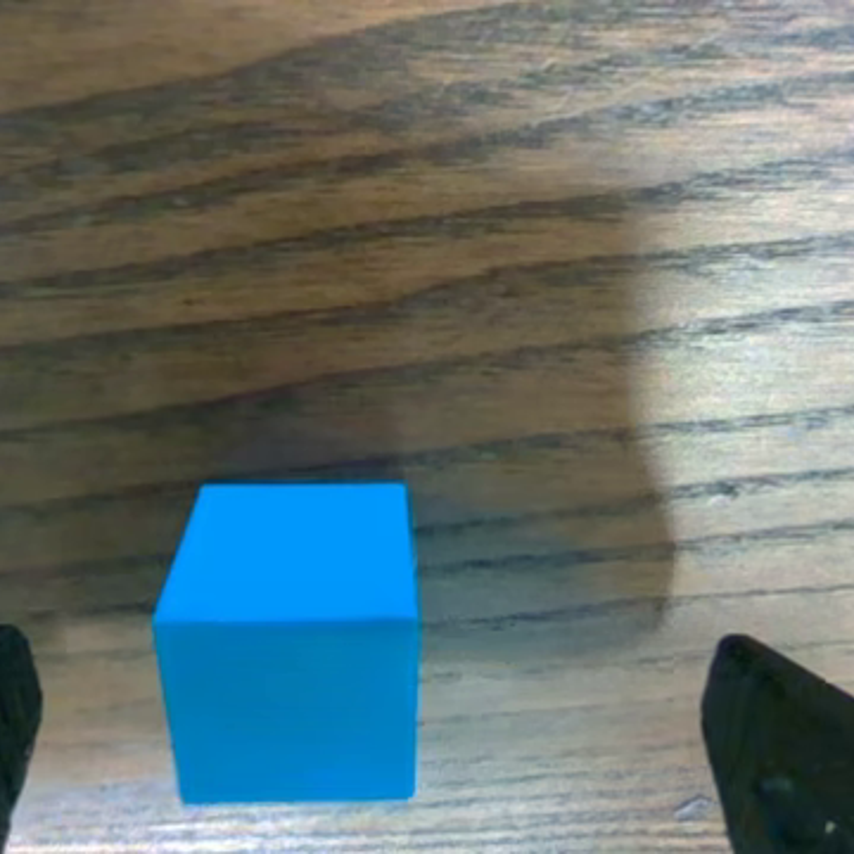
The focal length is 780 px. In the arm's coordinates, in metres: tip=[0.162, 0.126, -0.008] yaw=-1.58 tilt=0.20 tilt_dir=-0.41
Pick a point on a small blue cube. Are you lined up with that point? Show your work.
Small blue cube: pixel (288, 603)
Spot straight below the gripper: (374, 665)
Offset right in the image ~ -0.008 m
Offset up in the image ~ 0.020 m
Image right, in the arm's axes = (cos(yaw), sin(yaw)) = (cos(-1.58), sin(-1.58)) = (-0.009, -1.000)
Image up, in the arm's axes = (-sin(yaw), cos(yaw)) = (1.000, -0.009)
Move = offset right * image right + offset up * image up = -0.008 * (-0.009, -1.000) + 0.020 * (1.000, -0.009) = (0.020, 0.008) m
Target = tip + move = (0.162, 0.126) + (0.020, 0.008) = (0.182, 0.134) m
Distance to move = sqrt(0.020**2 + 0.008**2) = 0.022 m
Lined up (within 0.02 m)? 0.022 >= 0.02, so no
